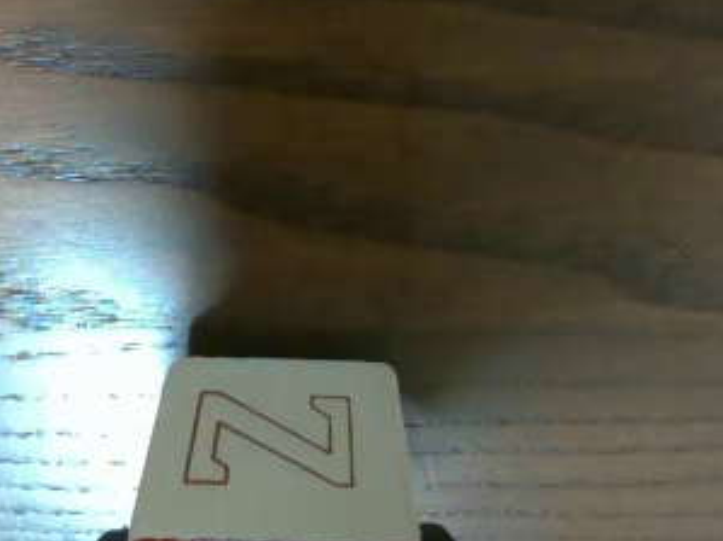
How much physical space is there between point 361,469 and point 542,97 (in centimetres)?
4.9

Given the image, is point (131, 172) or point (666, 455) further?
point (666, 455)

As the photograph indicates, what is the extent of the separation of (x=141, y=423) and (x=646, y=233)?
0.240 feet

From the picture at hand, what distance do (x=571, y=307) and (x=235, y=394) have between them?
0.046m

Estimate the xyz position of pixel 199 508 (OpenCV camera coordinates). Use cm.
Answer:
(-1.7, 2.4, 7.8)

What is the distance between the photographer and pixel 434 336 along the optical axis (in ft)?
0.356

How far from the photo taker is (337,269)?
0.342 feet

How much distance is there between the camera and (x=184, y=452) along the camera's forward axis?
0.277 ft

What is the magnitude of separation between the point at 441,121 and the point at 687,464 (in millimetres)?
63

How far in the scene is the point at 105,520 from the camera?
116 mm

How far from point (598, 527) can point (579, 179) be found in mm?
55

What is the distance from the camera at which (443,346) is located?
0.109 meters

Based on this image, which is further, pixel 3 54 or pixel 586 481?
pixel 586 481

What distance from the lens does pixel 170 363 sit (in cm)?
10.8

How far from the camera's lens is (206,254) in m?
0.102

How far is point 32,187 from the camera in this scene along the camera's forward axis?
3.83 inches

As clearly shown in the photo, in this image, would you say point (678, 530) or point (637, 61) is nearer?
point (637, 61)

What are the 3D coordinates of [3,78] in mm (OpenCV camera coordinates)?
(-44, -24, 92)

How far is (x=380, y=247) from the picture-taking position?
0.104 m

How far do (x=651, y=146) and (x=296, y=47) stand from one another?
45 millimetres

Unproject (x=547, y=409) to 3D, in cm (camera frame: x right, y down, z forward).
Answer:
(2.6, 2.0, 11.4)
